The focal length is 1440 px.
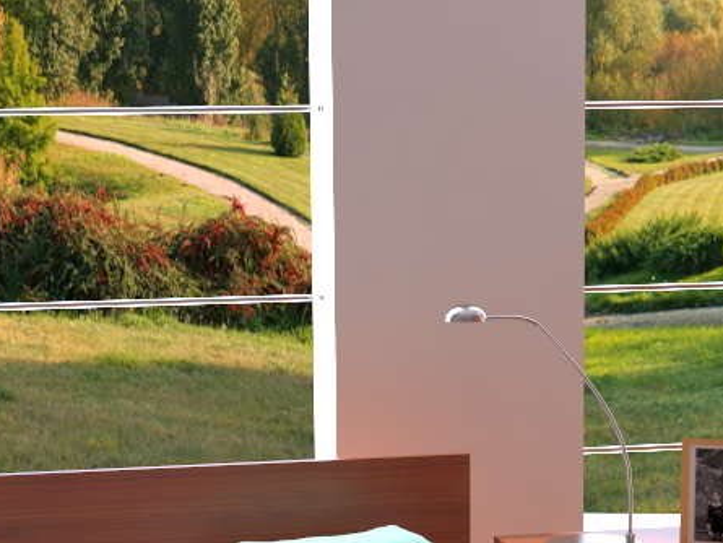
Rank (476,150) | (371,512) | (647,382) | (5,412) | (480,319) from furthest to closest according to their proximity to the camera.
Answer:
(647,382) > (5,412) > (476,150) > (371,512) > (480,319)

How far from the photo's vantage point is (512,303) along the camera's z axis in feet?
9.59

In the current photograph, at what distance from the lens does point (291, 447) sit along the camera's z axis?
4.93 meters

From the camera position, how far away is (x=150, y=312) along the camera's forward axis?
15.8 ft

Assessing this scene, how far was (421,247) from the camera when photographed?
287cm

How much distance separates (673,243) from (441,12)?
7.65ft

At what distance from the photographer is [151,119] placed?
480 cm

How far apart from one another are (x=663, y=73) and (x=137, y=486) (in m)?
3.01

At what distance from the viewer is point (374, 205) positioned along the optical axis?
284cm

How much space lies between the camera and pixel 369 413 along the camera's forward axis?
2853 millimetres

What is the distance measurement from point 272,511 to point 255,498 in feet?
0.13

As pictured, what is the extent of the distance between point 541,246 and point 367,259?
36 cm

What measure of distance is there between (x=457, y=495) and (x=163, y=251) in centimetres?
239

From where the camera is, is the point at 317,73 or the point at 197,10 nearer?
the point at 317,73

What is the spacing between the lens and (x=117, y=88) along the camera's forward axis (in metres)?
4.77

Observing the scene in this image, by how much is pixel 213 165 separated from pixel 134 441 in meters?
0.97

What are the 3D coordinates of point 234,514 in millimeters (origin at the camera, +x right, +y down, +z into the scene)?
(-224, 432, 2536)

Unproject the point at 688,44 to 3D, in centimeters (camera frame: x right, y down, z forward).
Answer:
(106, -74, 496)

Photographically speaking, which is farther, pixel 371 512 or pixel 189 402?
pixel 189 402

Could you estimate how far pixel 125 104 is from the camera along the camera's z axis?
188 inches

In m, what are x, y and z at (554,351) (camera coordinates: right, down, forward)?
(0.38, 0.16, 2.95)

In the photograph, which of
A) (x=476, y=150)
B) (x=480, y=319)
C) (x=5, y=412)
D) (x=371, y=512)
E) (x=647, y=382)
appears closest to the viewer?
(x=480, y=319)
